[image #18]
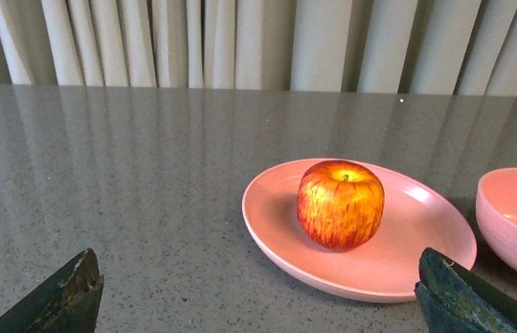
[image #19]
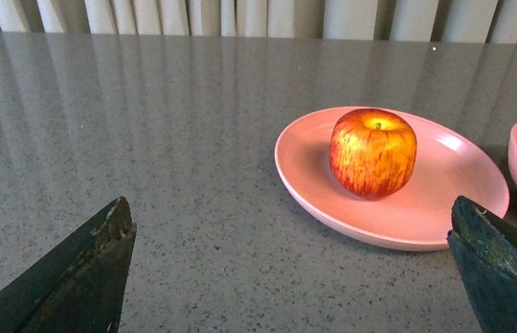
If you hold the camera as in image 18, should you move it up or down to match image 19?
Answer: down
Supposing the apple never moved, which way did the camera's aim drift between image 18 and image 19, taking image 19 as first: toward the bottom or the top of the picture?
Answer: the top
